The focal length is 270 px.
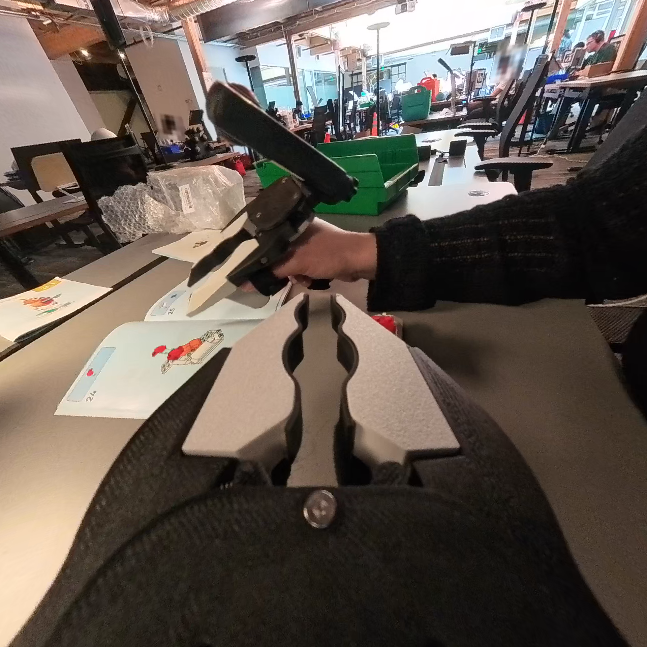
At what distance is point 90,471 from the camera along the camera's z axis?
18.8 cm

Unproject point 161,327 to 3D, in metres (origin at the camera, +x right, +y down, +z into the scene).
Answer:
(-0.170, 0.004, 0.284)

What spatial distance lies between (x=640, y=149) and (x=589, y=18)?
7117mm

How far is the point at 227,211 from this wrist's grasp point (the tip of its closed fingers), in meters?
0.485

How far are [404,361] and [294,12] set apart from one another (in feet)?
23.776

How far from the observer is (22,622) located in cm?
13.1

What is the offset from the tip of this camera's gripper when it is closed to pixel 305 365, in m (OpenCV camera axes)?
(-0.016, 0.052, 0.087)

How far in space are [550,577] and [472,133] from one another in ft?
7.834

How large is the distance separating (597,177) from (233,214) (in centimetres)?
54.1

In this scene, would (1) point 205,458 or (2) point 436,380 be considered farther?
(2) point 436,380

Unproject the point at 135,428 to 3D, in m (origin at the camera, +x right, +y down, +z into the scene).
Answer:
(-0.147, 0.082, 0.212)

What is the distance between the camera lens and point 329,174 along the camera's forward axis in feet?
0.734

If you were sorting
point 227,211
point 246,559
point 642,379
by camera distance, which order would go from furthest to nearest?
point 227,211
point 642,379
point 246,559

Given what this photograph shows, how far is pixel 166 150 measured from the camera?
4327 mm

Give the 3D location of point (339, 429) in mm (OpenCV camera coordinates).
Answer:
(11, 73, 188)

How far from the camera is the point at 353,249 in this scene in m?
0.264

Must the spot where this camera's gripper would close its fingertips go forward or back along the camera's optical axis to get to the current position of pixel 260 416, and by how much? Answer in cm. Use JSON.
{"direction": "back", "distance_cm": 8.1}

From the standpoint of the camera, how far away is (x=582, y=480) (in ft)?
0.479

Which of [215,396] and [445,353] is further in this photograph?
[445,353]

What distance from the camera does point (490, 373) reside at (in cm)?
20.7

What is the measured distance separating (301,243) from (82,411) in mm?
239

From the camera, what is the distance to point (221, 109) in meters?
0.175

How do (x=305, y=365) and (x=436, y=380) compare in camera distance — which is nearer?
(x=436, y=380)

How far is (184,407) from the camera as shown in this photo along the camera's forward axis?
0.242 ft

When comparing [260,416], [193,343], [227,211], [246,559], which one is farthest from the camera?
[227,211]

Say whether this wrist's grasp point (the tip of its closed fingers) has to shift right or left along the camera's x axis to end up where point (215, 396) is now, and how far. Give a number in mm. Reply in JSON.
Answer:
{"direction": "left", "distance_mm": 31}

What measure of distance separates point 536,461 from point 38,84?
833.0 centimetres
